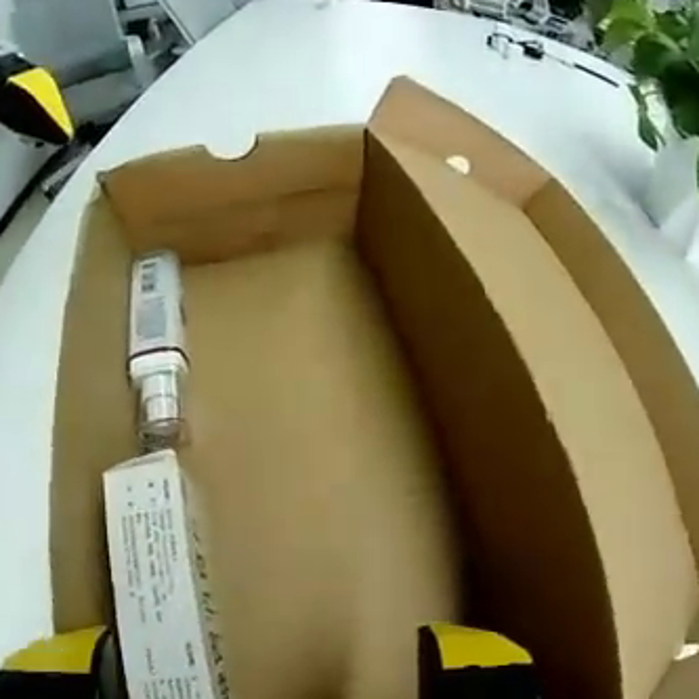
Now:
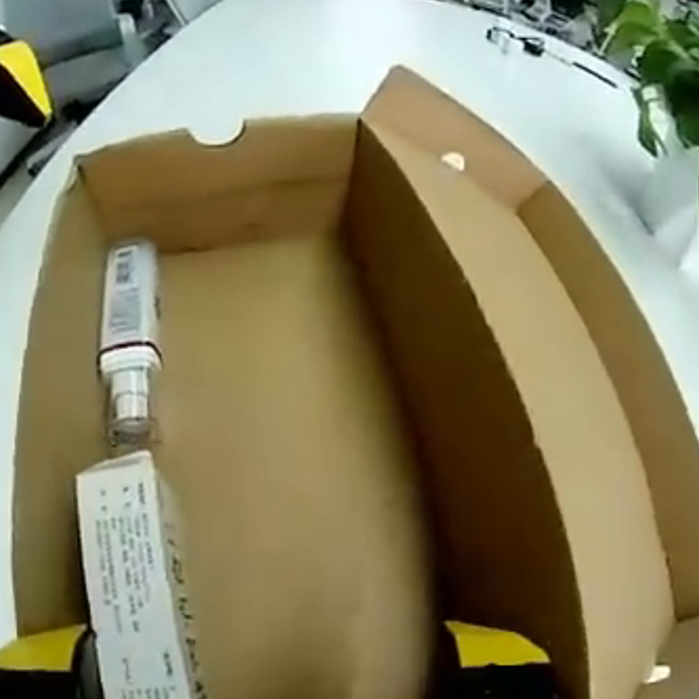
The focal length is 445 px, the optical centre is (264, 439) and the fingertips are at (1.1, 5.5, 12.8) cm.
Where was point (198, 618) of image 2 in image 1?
[220, 612]
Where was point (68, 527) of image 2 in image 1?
[99, 520]
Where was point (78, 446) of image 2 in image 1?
[110, 446]
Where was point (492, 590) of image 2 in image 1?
[519, 575]
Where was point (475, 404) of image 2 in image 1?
[489, 389]
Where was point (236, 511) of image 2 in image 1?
[261, 506]
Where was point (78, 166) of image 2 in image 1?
[101, 182]
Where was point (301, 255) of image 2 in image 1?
[316, 261]
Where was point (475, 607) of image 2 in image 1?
[504, 590]
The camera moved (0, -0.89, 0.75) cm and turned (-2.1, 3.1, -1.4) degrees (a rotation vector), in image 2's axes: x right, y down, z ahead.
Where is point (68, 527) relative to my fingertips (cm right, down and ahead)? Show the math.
Same point in image 1: (99, 520)
Lens distortion: too large to triangulate
Depth by eye ≈ 14.5 cm
Right of the camera ≈ -7.0 cm
Down from the camera ≈ 3.1 cm
Offset = (right, down, depth) - fingertips = (-7.0, 3.1, 14.5) - (1.1, 5.5, 12.8) = (-8.1, -2.4, 1.7) cm
Would the fingertips close on that exact spot? no
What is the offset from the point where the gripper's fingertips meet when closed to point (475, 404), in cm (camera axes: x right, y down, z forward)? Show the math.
Same point in image 1: (489, 389)
Lens distortion: large, but it has little effect on this depth
Without the rotation = (489, 389) rotated by (2.1, -3.1, 1.4) degrees = (462, 379)
Disparity in y = 379 - 404 = -25 px
Pixels from centre = 379 - 439 = -60 px
Depth = (focal length · move down - pixels from centre · move ahead) / disparity = (445 · (-0.89) - (-60) · 0.75) / (-25) = (-396.05 - (-45)) / (-25) = -351.05 / (-25) = 14.0 cm
Right of the camera ≈ 7.2 cm
Down from the camera ≈ -1.2 cm
Offset = (right, down, depth) - fingertips = (7.2, -1.2, 14.0) - (1.1, 5.5, 12.8) = (6.1, -6.7, 1.2) cm
Would the fingertips close on that exact spot? no
